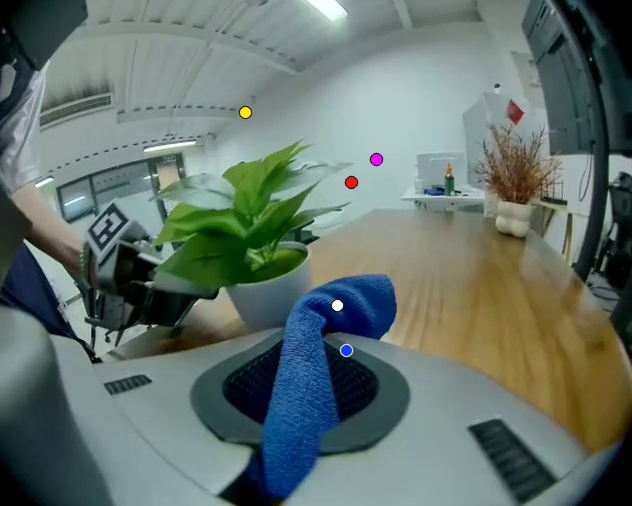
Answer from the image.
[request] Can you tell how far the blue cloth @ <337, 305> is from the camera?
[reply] roughly 4.1 inches
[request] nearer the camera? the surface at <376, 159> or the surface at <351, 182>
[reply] the surface at <376, 159>
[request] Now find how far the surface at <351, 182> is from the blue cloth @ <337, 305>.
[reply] roughly 85.3 inches
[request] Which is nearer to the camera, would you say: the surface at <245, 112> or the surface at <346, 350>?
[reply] the surface at <346, 350>
